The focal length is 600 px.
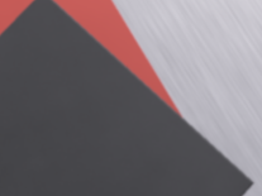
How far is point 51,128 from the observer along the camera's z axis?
0.218 metres

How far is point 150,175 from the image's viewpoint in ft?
0.711

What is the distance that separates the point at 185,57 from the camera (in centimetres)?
27.0

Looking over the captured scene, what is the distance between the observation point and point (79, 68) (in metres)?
0.222
